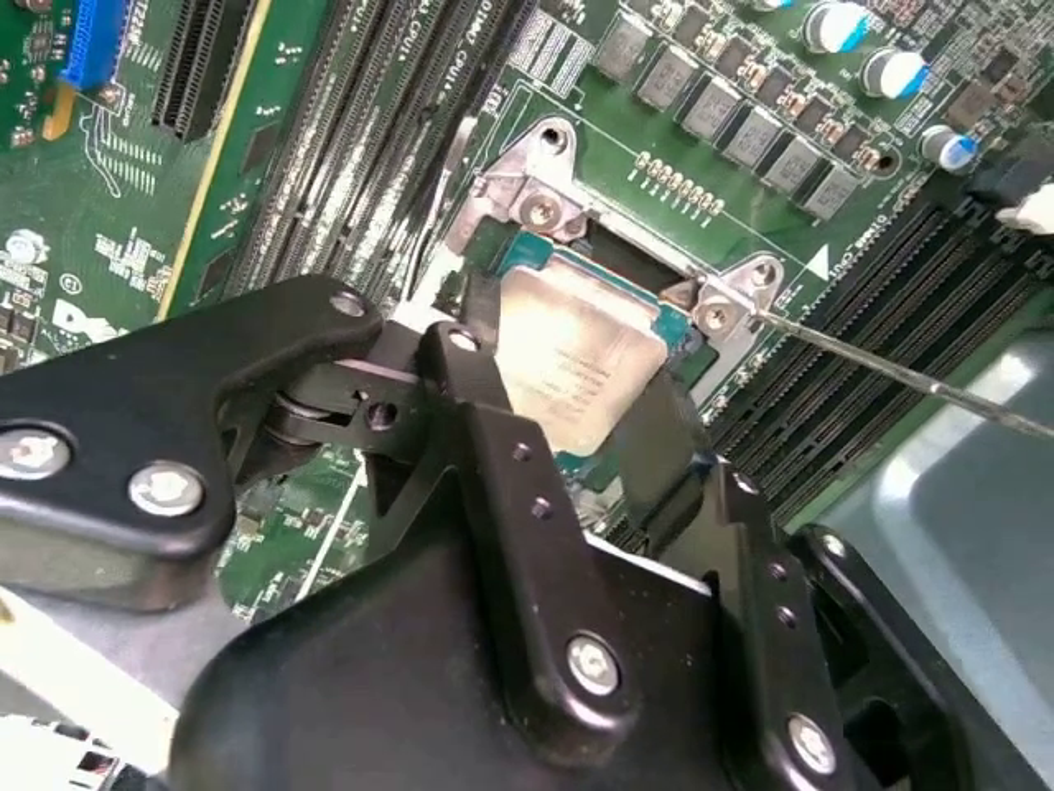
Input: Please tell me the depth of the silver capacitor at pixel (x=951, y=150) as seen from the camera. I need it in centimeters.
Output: 12.8 centimeters
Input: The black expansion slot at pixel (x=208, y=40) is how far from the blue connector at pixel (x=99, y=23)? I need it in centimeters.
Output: 2.1 centimeters
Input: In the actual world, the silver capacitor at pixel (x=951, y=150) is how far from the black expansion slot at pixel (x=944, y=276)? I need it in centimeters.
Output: 2.9 centimeters
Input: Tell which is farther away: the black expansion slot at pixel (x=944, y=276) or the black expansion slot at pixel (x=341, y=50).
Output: the black expansion slot at pixel (x=944, y=276)
